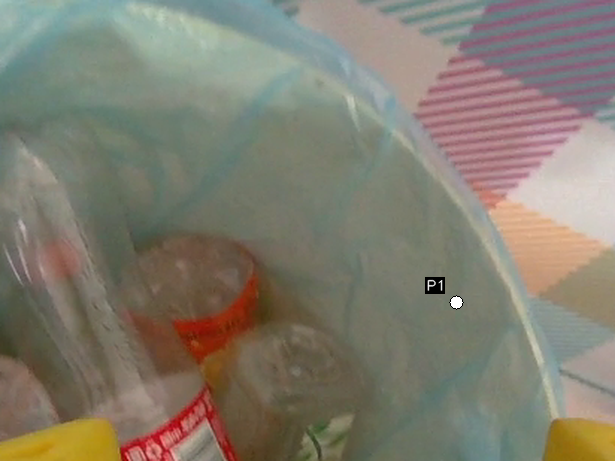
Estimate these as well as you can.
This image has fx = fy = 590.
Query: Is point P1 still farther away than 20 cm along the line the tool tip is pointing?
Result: No.
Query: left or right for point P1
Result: Right.
